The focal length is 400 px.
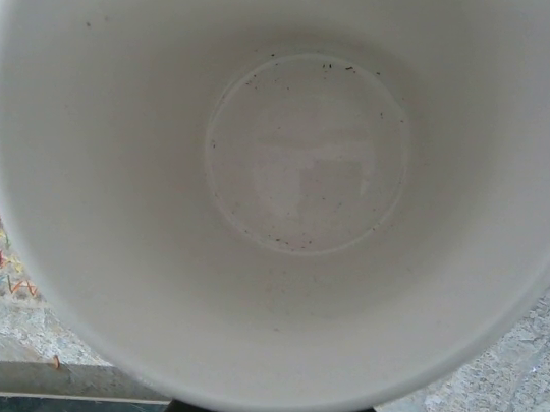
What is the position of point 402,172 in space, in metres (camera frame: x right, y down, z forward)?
(0.041, -0.011, 0.130)

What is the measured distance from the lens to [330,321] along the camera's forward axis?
76 mm

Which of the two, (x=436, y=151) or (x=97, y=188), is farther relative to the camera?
(x=436, y=151)

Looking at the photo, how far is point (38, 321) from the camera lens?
0.525 ft

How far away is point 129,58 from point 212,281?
5.1cm

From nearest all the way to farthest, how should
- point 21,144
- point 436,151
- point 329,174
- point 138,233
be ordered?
point 21,144, point 138,233, point 436,151, point 329,174

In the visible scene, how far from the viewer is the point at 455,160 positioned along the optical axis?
96mm

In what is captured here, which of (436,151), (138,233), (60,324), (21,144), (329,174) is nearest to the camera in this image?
(21,144)

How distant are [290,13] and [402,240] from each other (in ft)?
0.218

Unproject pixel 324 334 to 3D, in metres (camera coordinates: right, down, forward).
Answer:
(0.009, 0.023, 0.071)

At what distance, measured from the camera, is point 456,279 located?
2.65 inches

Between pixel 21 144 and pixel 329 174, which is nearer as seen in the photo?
pixel 21 144

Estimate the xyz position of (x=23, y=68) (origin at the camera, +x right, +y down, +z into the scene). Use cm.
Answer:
(-4.0, -2.2, 6.0)

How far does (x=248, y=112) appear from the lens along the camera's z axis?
133 mm

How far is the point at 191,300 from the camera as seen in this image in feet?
0.248

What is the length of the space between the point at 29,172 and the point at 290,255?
0.087 m

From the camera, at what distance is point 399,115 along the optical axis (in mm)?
129

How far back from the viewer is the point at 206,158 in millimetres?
132

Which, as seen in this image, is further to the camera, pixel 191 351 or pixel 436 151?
pixel 436 151

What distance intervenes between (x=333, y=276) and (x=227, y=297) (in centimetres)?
3.3

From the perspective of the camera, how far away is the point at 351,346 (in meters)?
0.064

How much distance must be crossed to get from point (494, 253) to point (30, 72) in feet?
0.261

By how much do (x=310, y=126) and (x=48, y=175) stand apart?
0.086 meters
